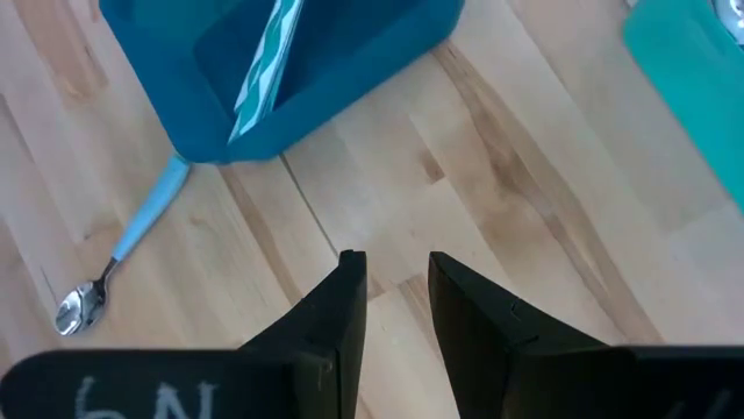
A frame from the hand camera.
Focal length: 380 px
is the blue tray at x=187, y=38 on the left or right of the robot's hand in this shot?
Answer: left
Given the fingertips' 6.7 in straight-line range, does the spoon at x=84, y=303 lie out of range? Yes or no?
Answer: yes
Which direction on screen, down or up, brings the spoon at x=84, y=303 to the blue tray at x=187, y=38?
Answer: up
